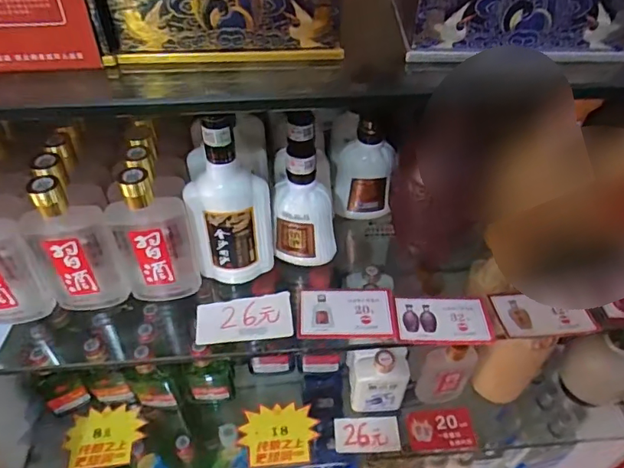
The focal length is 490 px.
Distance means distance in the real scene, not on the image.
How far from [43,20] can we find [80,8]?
0.066 ft

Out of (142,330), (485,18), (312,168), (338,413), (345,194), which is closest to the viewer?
(485,18)

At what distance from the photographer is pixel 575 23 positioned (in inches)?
10.39

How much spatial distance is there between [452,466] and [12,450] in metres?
0.781

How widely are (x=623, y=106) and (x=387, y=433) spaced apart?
19.23 inches

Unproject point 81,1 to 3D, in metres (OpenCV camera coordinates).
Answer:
(-0.115, -0.116, 0.246)

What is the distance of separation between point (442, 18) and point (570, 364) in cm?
60.4

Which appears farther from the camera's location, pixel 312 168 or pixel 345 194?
pixel 345 194

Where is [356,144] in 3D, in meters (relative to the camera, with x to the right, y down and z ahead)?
(0.045, -0.090, 0.499)

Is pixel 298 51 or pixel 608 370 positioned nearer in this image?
pixel 298 51

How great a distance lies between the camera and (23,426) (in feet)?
2.132

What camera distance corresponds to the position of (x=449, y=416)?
0.701 m

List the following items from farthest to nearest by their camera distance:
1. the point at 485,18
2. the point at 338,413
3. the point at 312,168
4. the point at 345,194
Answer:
the point at 338,413 → the point at 345,194 → the point at 312,168 → the point at 485,18

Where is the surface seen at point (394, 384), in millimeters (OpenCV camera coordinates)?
(107, 195, 638)

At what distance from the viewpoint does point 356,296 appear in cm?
47.7

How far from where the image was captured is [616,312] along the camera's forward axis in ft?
1.541

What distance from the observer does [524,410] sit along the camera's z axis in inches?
34.14

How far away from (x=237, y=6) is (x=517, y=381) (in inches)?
24.09

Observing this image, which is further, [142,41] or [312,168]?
[312,168]

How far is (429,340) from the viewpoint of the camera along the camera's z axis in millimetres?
447

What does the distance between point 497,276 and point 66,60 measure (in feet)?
1.805

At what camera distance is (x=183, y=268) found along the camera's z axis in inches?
17.98

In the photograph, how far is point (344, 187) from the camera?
0.526m
